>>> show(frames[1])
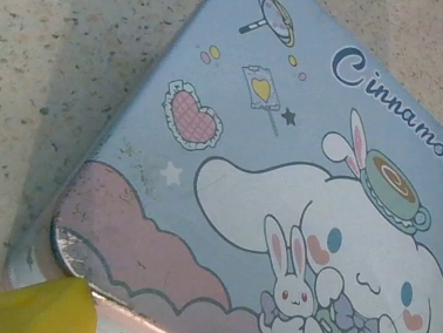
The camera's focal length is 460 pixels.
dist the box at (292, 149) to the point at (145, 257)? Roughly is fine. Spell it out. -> two inches
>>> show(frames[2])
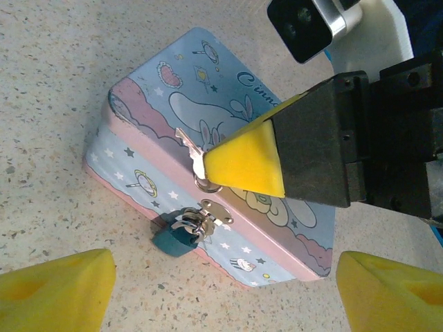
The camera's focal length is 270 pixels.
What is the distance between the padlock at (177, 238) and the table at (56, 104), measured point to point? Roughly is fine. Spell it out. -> five inches
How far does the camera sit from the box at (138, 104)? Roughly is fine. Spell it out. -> six inches
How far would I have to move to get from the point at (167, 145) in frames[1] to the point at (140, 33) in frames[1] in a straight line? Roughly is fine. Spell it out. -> five inches
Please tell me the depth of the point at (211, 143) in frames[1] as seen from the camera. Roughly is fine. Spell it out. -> five inches
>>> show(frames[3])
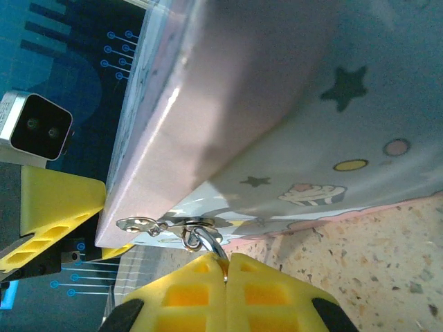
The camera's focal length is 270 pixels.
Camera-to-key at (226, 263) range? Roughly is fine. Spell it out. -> three inches
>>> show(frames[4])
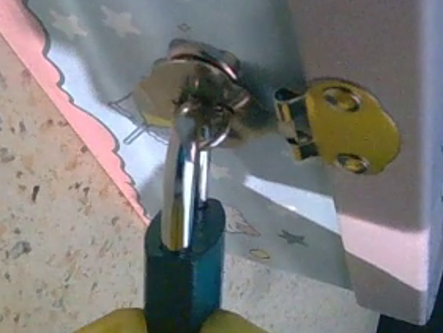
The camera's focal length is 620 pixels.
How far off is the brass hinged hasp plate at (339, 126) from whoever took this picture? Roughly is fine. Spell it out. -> three inches
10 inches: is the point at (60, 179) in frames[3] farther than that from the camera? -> no
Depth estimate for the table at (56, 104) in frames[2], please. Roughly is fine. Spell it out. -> eight inches
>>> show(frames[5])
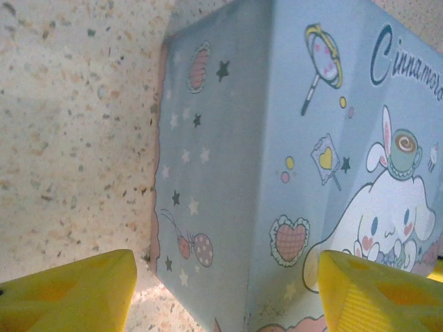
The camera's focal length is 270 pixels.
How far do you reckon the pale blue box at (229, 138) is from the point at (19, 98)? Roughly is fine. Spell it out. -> three inches
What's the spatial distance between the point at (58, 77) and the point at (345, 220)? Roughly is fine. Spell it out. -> five inches
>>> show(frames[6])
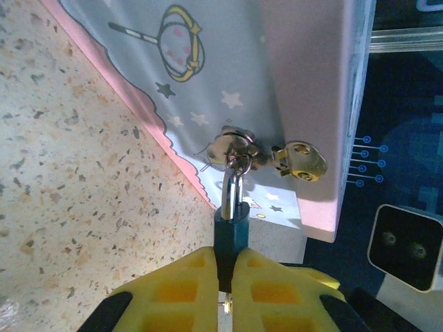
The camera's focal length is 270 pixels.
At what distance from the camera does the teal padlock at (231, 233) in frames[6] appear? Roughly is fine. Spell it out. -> three inches
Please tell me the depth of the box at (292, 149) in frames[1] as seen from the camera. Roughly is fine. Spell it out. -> five inches
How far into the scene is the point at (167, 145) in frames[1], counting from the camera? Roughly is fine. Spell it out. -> five inches
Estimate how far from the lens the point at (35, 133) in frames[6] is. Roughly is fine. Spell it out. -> three inches
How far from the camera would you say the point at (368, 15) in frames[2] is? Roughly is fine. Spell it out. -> five inches
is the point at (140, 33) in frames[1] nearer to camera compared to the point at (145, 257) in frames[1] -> no
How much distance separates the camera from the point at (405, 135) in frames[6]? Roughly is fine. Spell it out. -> twenty-five inches
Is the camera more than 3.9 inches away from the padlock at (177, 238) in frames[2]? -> yes
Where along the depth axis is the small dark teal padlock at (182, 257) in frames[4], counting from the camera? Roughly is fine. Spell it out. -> three inches
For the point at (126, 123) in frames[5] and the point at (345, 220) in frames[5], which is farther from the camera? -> the point at (126, 123) in frames[5]
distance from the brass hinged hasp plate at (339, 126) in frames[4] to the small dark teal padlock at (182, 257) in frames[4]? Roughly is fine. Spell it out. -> one inch
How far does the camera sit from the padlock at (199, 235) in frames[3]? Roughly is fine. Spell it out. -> four inches
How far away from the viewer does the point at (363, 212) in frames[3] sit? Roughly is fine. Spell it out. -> three inches
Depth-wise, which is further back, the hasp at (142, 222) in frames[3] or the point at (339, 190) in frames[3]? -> the hasp at (142, 222) in frames[3]
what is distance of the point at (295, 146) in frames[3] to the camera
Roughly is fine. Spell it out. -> two inches
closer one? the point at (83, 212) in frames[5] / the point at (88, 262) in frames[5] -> the point at (88, 262) in frames[5]
